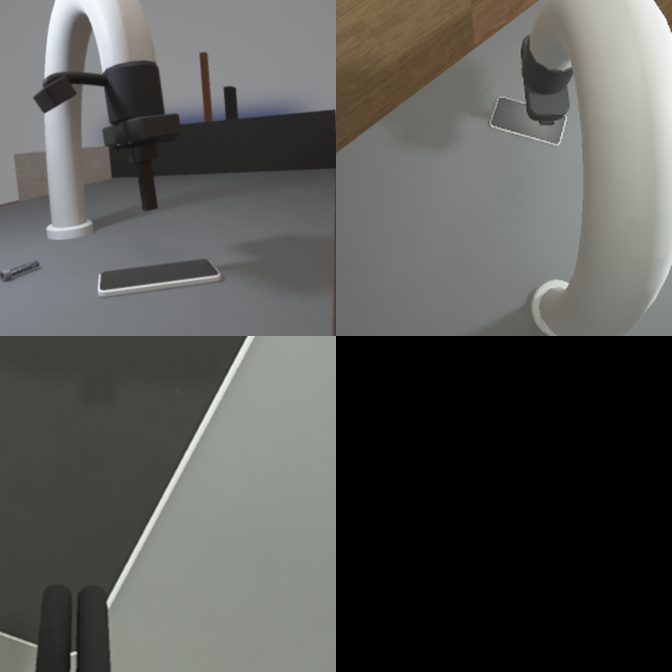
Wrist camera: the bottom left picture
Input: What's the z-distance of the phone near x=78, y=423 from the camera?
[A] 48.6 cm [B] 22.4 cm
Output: B
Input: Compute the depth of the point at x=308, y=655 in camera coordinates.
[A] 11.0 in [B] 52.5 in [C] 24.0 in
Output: A
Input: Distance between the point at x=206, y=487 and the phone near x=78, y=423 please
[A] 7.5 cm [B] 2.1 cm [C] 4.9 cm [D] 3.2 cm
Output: C
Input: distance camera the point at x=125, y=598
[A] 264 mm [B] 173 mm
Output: A
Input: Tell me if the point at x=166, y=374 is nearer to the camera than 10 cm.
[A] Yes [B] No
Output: B
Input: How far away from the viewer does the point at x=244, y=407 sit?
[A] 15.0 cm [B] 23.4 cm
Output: B
